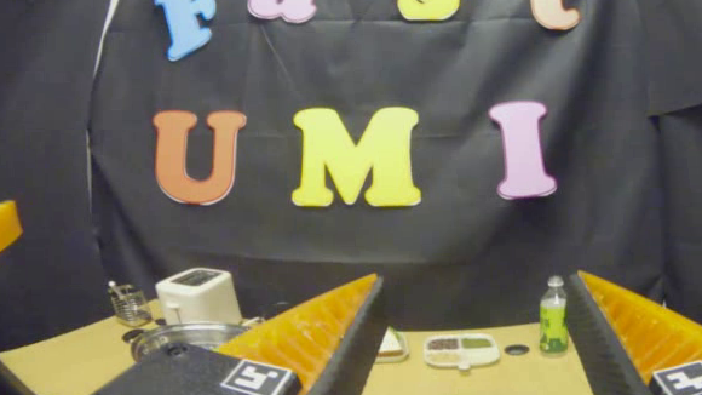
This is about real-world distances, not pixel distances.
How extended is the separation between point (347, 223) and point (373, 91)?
42.5cm

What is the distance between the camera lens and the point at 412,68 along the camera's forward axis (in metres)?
1.056

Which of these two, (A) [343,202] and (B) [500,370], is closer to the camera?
(B) [500,370]

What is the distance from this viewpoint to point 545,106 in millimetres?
959

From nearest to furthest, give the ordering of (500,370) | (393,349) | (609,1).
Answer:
(500,370) < (393,349) < (609,1)

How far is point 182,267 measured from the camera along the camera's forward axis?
1083 mm

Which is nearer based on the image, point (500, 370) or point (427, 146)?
point (500, 370)

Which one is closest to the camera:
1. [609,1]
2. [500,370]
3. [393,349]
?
[500,370]

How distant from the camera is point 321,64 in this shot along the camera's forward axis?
109.4 centimetres

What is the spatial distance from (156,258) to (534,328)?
1059mm

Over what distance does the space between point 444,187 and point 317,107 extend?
440 mm

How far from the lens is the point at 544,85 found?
0.961m

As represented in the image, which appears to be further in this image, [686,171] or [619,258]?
[619,258]

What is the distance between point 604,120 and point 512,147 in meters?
0.297

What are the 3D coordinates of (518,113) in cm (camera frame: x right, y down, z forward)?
(45.7, -25.9, 97.8)

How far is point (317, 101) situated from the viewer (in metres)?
1.096

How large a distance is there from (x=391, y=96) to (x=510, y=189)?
44.6cm

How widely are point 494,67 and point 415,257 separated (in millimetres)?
649

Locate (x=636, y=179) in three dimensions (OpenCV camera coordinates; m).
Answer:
(0.785, -0.027, 0.881)

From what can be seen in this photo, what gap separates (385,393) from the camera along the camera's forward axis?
0.666 metres

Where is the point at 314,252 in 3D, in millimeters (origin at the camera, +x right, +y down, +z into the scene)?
(-109, 175, 1088)

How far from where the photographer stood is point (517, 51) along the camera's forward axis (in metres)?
0.981

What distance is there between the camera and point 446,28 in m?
1.033
